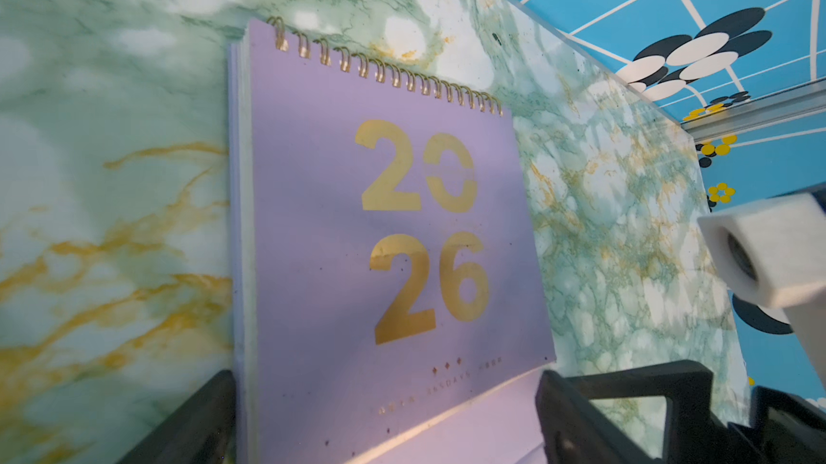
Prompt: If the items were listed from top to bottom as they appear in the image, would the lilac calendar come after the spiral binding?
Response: yes

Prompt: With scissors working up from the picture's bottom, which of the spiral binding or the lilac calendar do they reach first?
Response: the lilac calendar

